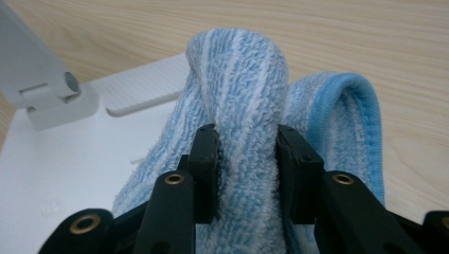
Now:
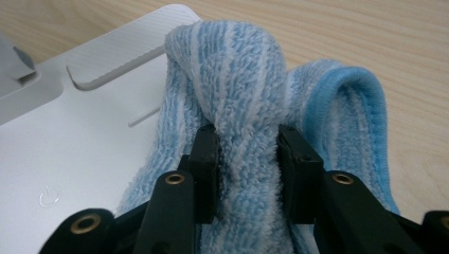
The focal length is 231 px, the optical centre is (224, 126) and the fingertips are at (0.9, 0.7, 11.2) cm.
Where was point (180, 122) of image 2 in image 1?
[183, 122]
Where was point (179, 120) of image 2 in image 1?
[181, 119]
